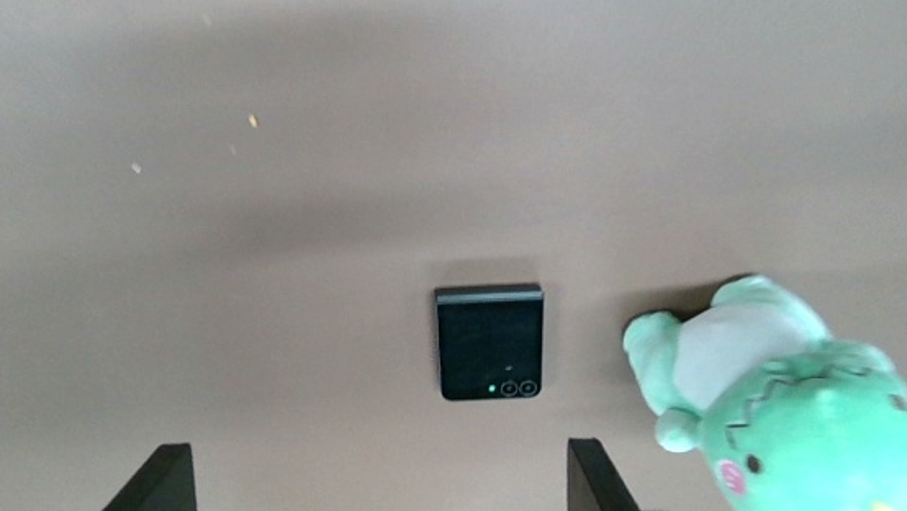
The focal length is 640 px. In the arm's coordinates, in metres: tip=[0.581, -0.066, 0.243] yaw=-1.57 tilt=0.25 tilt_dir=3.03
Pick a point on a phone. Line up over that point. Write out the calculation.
Phone: pixel (488, 343)
Where the gripper would land: (411, 177)
Error right in the picture ~ 0.050 m
Error up in the picture ~ -0.113 m
Picture right, in the arm's axes = (cos(yaw), sin(yaw)) = (cos(-1.57), sin(-1.57)) = (0.001, -1.000)
Picture up, in the arm's axes = (-sin(yaw), cos(yaw)) = (1.000, 0.001)
Move = error right * picture right + error up * picture up = 0.050 * (0.001, -1.000) + (-0.113) * (1.000, 0.001) = (-0.113, -0.050) m
Target = tip + move = (0.581, -0.066) + (-0.113, -0.050) = (0.468, -0.116) m
Length of the move = sqrt((-0.113)**2 + (-0.050)**2) = 0.124 m
Lined up before the move (within 0.02 m)? 0.124 >= 0.02, so no
